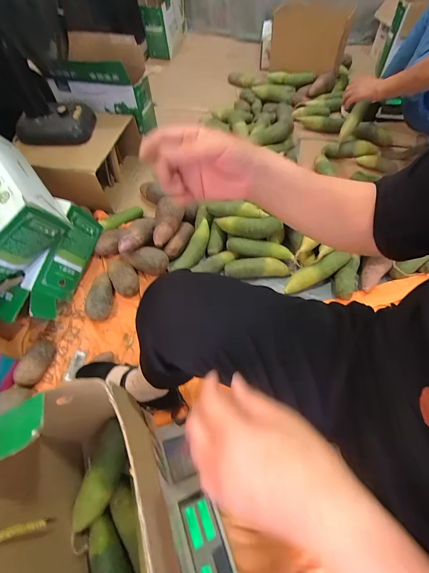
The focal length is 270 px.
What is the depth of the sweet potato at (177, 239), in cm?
85.9
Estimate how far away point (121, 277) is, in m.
0.787
